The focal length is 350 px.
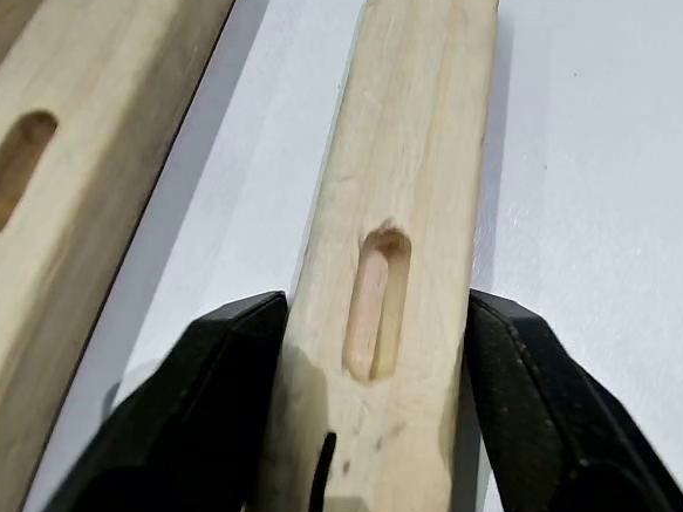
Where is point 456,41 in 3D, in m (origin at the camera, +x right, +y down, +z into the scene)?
(0.034, -0.064, 0.109)

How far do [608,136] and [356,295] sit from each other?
105 mm

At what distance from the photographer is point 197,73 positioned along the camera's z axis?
0.451 feet

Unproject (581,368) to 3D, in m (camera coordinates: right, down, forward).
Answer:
(0.042, 0.020, 0.058)

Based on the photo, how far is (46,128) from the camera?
0.351 feet

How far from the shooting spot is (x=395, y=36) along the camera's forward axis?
10.9cm

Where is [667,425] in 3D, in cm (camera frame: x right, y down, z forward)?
(8.5, 4.5, 8.4)

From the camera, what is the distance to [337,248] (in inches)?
3.37

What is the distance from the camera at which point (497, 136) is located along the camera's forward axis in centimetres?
12.1

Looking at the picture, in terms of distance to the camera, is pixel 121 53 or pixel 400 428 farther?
pixel 121 53

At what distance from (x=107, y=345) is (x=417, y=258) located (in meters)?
0.092

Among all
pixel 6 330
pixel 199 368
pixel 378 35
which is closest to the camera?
pixel 199 368

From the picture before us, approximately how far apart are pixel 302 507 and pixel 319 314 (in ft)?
0.123

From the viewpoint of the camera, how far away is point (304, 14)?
5.79 inches

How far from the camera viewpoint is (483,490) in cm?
8.4

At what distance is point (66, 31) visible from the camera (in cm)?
11.7

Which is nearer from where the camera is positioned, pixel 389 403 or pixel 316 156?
pixel 389 403

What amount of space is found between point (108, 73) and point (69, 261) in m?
0.056

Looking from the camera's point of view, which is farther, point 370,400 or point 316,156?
point 316,156

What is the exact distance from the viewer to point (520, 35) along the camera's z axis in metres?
0.134

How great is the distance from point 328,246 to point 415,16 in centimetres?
7.8

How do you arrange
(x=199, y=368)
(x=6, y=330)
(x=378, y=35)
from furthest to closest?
(x=378, y=35), (x=6, y=330), (x=199, y=368)

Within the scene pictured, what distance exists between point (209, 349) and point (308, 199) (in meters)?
0.067
